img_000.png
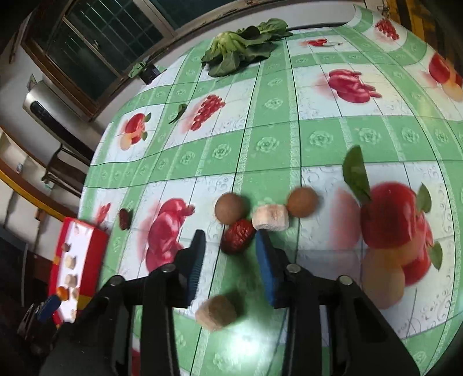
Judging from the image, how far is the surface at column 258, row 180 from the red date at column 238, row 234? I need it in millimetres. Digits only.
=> 52
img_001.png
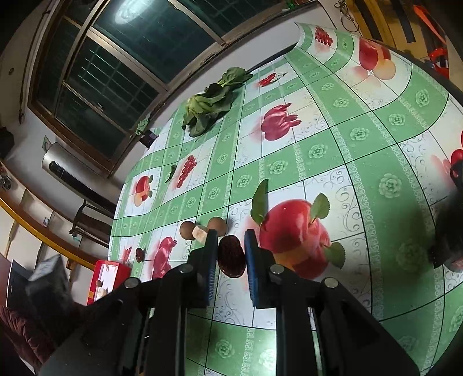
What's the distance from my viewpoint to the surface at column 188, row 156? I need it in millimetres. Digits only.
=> 407
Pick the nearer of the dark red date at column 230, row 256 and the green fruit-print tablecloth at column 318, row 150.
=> dark red date
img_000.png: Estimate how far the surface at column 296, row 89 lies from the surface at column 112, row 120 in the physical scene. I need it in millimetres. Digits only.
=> 475
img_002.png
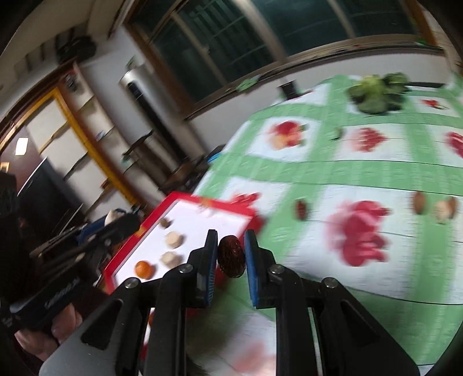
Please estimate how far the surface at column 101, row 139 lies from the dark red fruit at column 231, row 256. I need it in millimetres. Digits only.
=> 2086
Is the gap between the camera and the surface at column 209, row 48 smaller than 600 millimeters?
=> no
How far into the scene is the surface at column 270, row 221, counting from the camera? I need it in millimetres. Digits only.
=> 243
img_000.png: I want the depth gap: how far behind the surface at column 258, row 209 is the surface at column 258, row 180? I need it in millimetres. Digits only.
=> 31
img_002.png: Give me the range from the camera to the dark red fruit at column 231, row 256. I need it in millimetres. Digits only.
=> 110
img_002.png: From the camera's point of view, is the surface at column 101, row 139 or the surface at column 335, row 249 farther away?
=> surface at column 101, row 139
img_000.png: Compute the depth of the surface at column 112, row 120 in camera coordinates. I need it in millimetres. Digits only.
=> 399
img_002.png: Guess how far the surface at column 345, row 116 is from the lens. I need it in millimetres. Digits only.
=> 328
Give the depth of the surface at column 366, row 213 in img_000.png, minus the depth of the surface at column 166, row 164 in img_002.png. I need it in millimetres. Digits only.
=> -1620
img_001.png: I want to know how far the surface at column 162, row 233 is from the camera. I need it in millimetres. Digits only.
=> 295
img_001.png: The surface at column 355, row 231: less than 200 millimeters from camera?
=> yes
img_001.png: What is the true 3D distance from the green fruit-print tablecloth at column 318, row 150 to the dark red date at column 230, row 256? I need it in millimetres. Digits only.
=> 139
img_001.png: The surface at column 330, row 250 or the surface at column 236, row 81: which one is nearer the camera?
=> surface at column 330, row 250
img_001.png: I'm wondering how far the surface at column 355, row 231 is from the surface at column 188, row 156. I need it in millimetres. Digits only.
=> 373
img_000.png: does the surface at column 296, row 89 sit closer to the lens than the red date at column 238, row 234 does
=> no
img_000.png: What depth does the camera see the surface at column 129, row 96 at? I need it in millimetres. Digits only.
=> 1269
